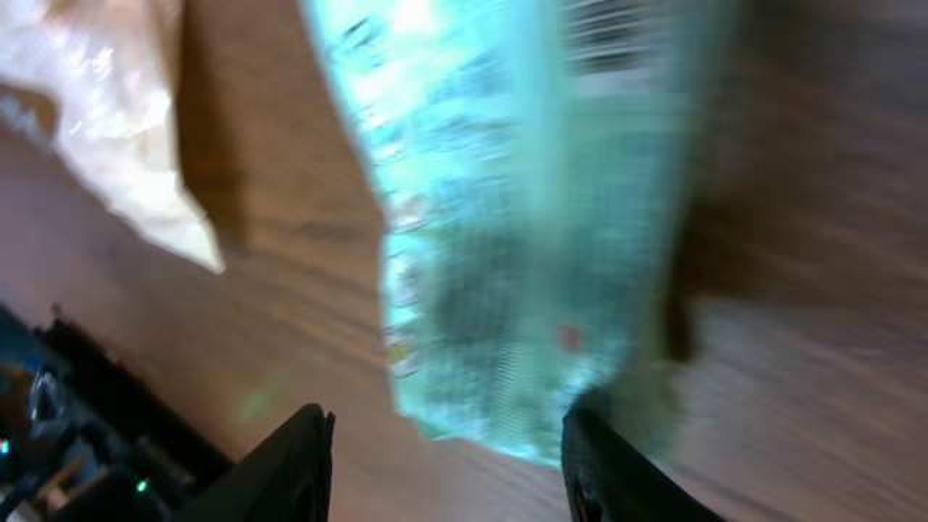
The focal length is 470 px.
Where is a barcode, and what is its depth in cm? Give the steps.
Location: (606, 23)
Opposite edges: (566, 36), (651, 36)
Apparent span = 651 - 566 = 85 px
Actual span ~ 1.3 cm
Depth = focal length * actual span / apparent span = 470 * 1.3 / 85 = 7.2 cm
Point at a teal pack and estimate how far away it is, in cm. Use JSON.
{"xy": [516, 102], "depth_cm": 8.4}
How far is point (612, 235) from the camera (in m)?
0.088
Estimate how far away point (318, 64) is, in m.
0.130
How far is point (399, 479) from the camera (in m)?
0.195
